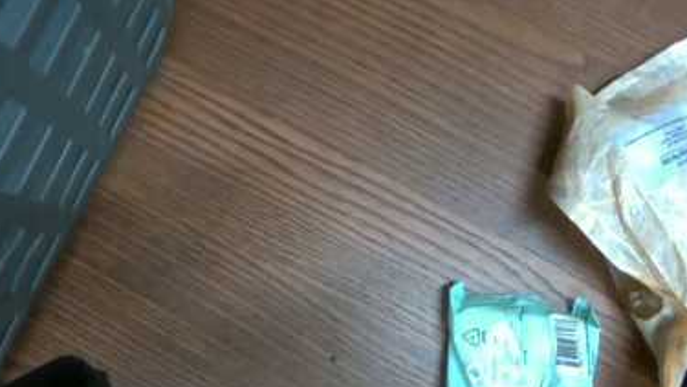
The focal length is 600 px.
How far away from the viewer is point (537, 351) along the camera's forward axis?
11.47 inches

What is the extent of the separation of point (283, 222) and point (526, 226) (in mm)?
133

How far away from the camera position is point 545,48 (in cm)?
34.3

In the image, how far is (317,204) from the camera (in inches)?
12.67

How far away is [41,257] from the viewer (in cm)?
26.8

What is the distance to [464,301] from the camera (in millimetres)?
305

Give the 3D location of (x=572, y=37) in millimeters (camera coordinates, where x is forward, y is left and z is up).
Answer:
(345, -137, 93)

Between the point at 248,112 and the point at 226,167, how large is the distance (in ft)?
0.107

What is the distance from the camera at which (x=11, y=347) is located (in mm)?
302

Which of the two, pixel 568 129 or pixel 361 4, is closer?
pixel 568 129

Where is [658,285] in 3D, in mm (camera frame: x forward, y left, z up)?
(278, -153, -44)

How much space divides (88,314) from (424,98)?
210mm

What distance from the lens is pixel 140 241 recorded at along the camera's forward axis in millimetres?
315

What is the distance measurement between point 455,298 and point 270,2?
0.634ft

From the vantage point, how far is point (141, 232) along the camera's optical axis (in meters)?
0.316

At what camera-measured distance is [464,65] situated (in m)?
0.339

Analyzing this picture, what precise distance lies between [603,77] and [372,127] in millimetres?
142

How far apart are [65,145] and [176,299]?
0.107 m

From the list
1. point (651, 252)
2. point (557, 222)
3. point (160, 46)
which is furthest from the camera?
point (557, 222)

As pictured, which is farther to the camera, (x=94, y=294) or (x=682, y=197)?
(x=94, y=294)

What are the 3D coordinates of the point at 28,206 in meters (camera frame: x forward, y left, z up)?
(0.226, 0.115, -0.005)

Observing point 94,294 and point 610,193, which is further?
point 94,294

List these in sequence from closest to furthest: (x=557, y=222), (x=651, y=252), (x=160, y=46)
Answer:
(x=651, y=252), (x=160, y=46), (x=557, y=222)
